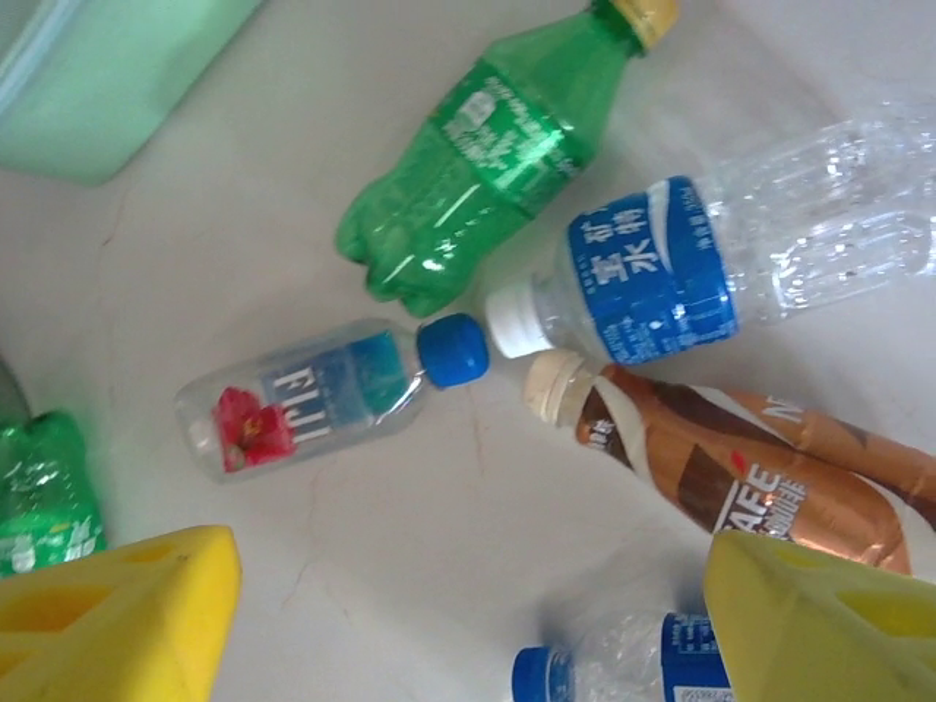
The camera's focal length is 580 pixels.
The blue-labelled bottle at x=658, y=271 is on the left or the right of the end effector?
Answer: Right
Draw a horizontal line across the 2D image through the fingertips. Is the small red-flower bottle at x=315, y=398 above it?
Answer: Yes
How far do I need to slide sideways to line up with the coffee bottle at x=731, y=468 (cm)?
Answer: Right: 9.0 cm
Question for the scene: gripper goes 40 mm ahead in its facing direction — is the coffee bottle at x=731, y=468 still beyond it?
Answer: Yes
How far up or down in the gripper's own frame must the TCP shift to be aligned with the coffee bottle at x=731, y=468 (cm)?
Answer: Down: 5.3 cm
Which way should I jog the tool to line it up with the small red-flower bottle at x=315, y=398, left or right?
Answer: Left
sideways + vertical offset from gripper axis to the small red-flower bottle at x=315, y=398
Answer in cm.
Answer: Left: 7.0 cm / down: 6.3 cm
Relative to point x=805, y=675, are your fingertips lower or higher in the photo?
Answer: Higher
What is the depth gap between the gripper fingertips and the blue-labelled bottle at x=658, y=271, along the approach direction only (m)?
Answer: Approximately 0.114 m
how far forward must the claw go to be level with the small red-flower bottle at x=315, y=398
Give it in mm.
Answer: Approximately 151 mm
